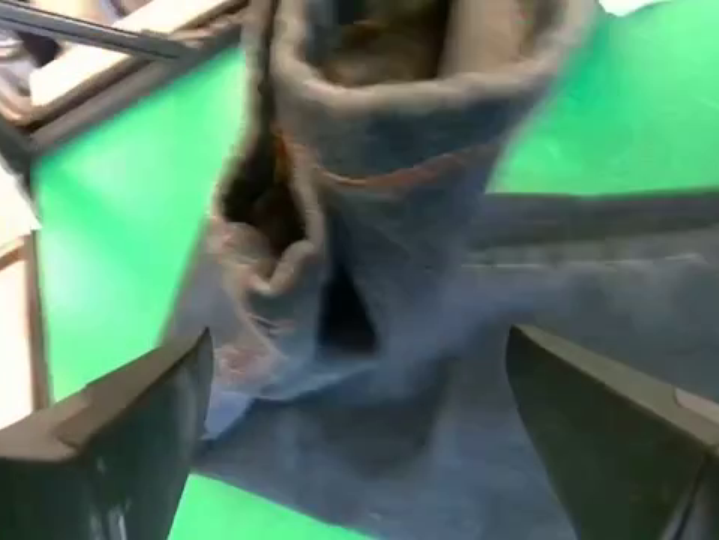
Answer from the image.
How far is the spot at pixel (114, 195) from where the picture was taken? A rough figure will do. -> approximately 490 millimeters
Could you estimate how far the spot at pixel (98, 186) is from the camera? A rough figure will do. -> approximately 504 millimeters
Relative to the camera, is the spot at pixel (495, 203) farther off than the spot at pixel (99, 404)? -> yes
